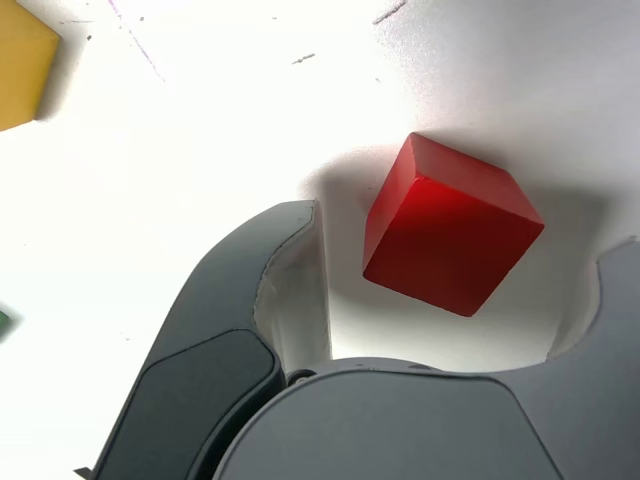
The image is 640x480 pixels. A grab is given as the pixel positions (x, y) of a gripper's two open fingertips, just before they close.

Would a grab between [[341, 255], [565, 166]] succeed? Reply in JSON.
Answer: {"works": true}

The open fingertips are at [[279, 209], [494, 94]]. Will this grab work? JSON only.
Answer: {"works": false, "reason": "slips"}

